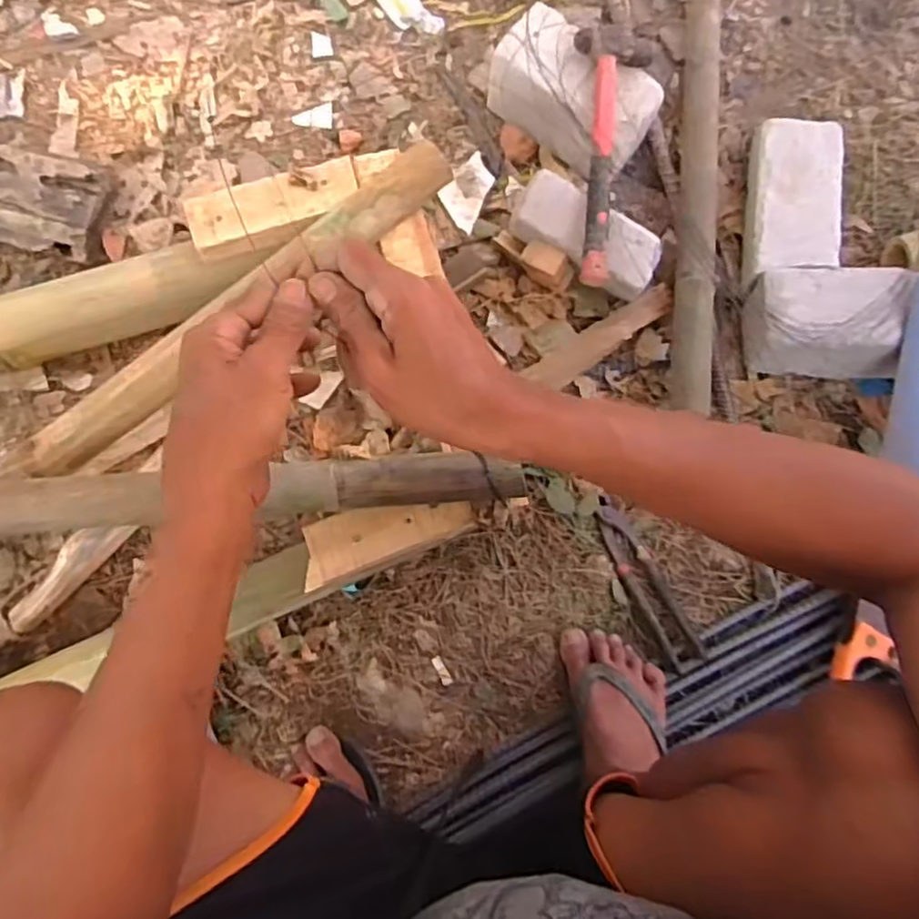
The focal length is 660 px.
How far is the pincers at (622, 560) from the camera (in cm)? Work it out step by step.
Edges: (599, 498), (697, 660)
Physical size ≈ 22.6 cm
Size in pixels = √((697 - 599)² + (660 - 498)²) = 189 px
Depth = focal length · physical size / size in pixels = 660 · 22.6 / 189 = 78.9 cm
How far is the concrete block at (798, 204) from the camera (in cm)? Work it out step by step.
Edges: (794, 118), (787, 268)
Physical size ≈ 19.0 cm
Size in pixels = √((794 - 787)² + (268 - 118)²) = 150 px
Depth = focal length · physical size / size in pixels = 660 · 19.0 / 150 = 83.6 cm
